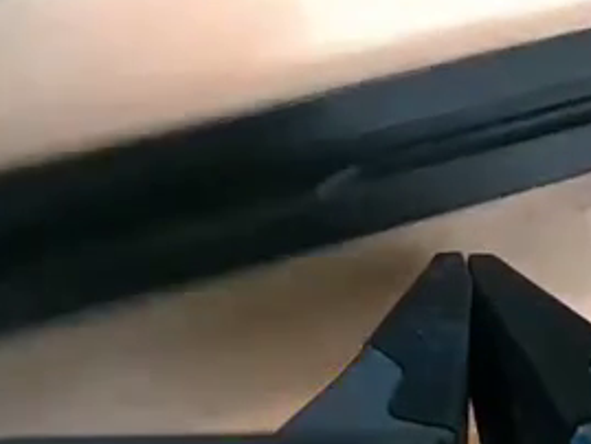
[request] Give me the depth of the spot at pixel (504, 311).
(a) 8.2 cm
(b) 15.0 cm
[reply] (a)
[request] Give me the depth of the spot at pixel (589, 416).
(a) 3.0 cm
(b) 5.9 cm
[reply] (b)
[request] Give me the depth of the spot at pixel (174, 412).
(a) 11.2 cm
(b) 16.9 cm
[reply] (a)
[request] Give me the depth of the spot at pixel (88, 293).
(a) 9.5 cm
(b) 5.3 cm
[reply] (a)
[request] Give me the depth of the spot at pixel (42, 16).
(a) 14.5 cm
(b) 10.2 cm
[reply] (b)
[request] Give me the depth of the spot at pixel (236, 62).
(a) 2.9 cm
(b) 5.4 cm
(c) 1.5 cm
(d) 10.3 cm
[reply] (d)
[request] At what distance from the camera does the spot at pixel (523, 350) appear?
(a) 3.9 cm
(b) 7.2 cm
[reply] (b)
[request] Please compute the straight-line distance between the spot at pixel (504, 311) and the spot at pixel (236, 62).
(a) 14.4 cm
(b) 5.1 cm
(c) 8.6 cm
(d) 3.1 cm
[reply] (b)
